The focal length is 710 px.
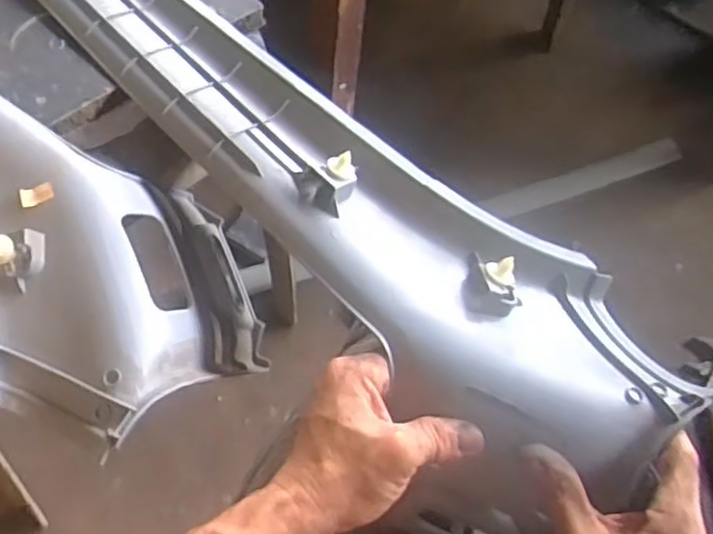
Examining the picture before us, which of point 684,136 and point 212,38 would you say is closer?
point 212,38

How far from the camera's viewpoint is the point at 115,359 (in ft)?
1.31

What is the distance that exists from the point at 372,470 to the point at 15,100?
0.35 metres

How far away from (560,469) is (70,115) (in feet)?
1.26

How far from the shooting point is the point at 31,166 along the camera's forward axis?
17.23 inches

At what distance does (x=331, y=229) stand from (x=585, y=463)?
19.6cm

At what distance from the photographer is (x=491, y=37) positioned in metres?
1.25

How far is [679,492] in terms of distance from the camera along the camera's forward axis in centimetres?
41.5

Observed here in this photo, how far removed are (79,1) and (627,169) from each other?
0.85 metres

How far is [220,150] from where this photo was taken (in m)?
0.47

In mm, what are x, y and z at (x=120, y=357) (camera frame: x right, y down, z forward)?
(-138, 51, 401)

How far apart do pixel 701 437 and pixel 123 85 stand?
27.90 inches

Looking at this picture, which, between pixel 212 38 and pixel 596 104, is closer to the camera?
pixel 212 38

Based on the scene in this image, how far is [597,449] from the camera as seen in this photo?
427mm

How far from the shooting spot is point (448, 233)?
0.47 metres

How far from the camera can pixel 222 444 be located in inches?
31.51

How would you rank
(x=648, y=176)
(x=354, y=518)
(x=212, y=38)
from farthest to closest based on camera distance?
(x=648, y=176)
(x=212, y=38)
(x=354, y=518)

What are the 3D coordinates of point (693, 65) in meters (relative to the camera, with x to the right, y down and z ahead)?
(0.461, -0.286, 1.048)

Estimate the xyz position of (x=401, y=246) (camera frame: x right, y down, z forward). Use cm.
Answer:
(2.6, -1.5, 46.4)

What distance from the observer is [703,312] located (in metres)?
0.95

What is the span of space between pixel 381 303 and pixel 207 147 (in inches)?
6.17

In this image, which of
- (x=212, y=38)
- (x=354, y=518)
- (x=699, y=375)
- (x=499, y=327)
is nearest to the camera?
(x=354, y=518)
